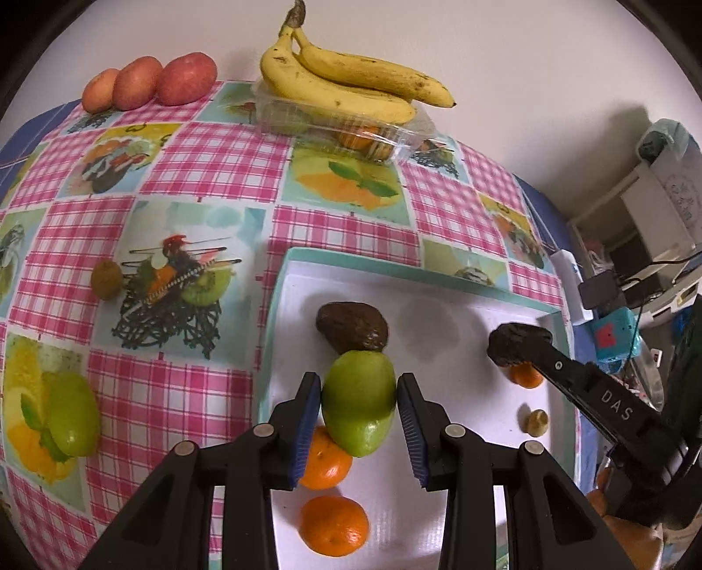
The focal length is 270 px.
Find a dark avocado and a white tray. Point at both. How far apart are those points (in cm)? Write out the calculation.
Dark avocado: pixel (351, 324), depth: about 14.3 cm
White tray: pixel (443, 280), depth: about 18.4 cm
Offset across the image: about 7.1 cm
Depth offset = 18.4 - 14.3 = 4.1 cm
Straight-line distance = sqrt(offset across the image^2 + depth offset^2) = sqrt(7.1^2 + 4.1^2) = 8.2 cm
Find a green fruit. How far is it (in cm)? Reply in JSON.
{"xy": [359, 394], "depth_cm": 11.0}
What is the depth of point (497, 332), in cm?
18.5
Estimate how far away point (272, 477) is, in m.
0.06
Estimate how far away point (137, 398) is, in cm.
11.1
